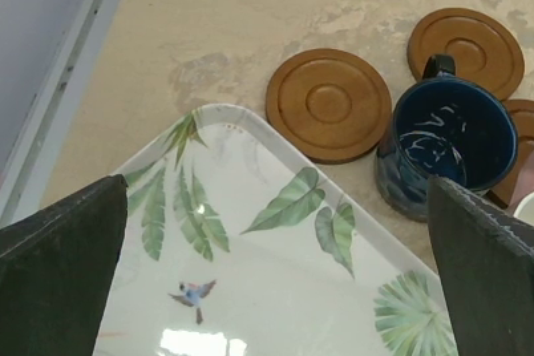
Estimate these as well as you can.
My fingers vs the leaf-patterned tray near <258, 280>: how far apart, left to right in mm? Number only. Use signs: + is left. 24
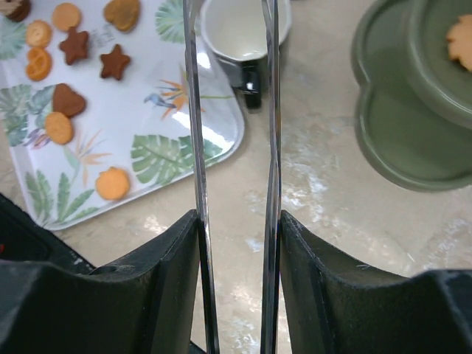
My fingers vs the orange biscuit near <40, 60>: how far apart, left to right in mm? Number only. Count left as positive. 284
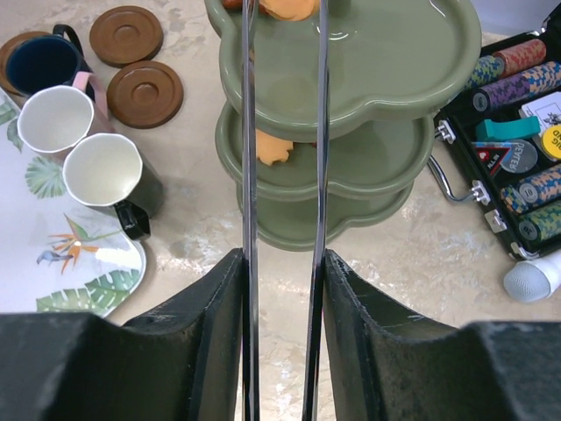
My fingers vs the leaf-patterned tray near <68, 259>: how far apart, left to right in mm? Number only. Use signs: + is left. 280
